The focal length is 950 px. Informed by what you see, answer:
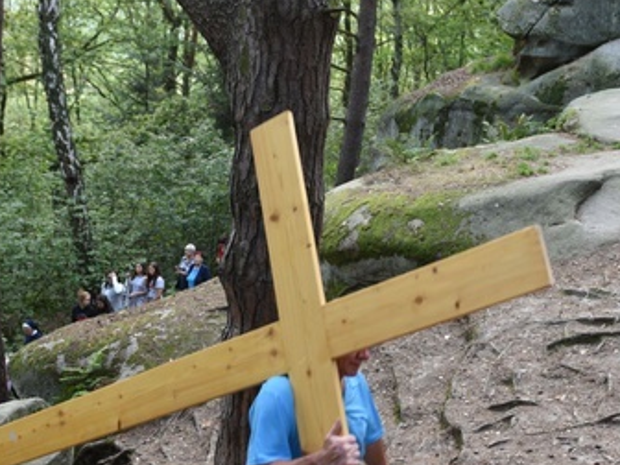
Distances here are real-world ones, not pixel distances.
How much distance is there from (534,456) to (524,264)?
14.6ft

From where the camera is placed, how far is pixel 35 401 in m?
9.46

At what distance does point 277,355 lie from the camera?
3.53 meters

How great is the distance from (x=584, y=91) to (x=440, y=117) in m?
3.22

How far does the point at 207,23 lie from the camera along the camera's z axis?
227 inches

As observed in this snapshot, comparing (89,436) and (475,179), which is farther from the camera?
(475,179)

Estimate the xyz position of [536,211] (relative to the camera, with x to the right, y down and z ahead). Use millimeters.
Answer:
(2593, -239, 10906)

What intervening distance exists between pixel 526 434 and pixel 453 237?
3830 millimetres

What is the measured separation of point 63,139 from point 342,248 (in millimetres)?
9987

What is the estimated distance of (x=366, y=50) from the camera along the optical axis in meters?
16.2

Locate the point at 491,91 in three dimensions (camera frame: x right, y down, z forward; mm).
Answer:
(3688, -2845, 19470)

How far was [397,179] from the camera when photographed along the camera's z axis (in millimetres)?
13058

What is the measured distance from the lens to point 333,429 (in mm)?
3388

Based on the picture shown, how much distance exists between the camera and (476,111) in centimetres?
1939

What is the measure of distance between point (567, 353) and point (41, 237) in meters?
14.1

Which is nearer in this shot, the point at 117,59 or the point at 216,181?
the point at 216,181

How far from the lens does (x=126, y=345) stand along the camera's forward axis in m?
11.5

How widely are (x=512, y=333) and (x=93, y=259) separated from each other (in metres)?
12.7

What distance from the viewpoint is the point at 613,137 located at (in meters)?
13.3

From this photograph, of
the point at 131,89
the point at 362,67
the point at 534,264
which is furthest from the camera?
the point at 131,89

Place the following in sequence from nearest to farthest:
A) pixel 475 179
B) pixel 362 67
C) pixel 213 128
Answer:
1. pixel 475 179
2. pixel 362 67
3. pixel 213 128

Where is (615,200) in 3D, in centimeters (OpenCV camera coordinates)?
(358, -37, 1113)

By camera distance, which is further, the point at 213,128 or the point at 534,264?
the point at 213,128
